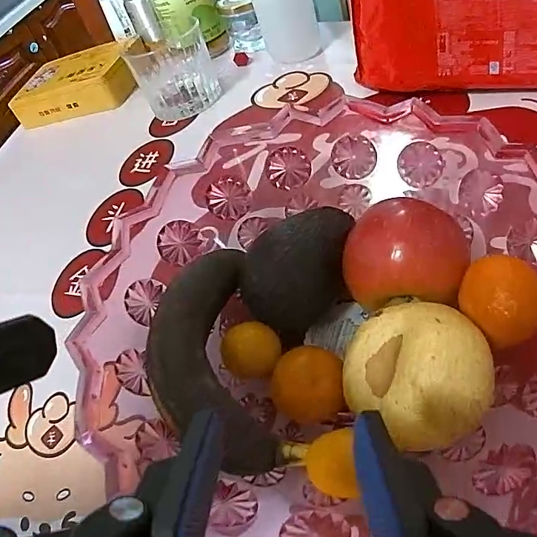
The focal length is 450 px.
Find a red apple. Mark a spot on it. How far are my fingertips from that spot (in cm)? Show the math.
Where the fingertips would meet: pixel (289, 429), depth ≈ 12.9 cm
Red apple: pixel (405, 247), depth ≈ 21.0 cm
Ahead = object depth - fingertip depth = 21.0 - 12.9 = 8.1 cm
Right of the fingertips ≈ 5.6 cm
Down from the fingertips ≈ -6.4 cm
Straight-line distance = √(ahead² + right² + down²) = √(8.1² + 5.6² + (-6.4)²) = 11.7 cm
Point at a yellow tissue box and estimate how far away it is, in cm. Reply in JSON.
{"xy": [92, 80], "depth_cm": 44.0}
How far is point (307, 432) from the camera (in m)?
0.224
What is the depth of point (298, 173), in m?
0.284
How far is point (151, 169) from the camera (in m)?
0.388
